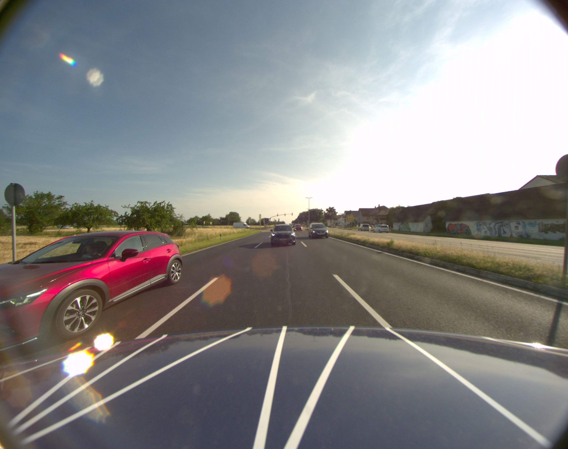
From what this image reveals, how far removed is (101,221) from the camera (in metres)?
31.1

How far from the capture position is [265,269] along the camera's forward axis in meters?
7.65

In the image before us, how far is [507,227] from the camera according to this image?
26199mm

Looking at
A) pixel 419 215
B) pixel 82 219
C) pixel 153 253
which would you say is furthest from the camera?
pixel 419 215

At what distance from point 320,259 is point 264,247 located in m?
6.55

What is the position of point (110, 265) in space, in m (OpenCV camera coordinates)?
(-3.22, 0.71, 3.68)

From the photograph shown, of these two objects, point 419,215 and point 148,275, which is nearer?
point 148,275

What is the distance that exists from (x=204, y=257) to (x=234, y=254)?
162cm

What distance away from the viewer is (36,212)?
30.9 metres

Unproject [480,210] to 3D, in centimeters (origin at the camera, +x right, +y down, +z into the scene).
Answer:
(3010, -247, 3080)

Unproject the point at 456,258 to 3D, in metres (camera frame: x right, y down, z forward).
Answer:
(5.83, 1.08, 6.78)

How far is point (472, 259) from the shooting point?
6.45 metres

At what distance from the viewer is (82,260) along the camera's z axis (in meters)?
4.50

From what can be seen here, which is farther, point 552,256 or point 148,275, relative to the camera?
point 552,256

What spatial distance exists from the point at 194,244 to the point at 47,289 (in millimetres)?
16520

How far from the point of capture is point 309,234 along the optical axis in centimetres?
2367

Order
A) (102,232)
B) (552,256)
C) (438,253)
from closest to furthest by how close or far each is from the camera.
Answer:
(438,253)
(552,256)
(102,232)

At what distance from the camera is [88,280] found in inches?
124

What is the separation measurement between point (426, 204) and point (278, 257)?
47931 mm

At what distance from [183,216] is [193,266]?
28263 mm

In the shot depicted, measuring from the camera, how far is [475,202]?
32.9 meters

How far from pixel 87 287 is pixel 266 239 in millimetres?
20103
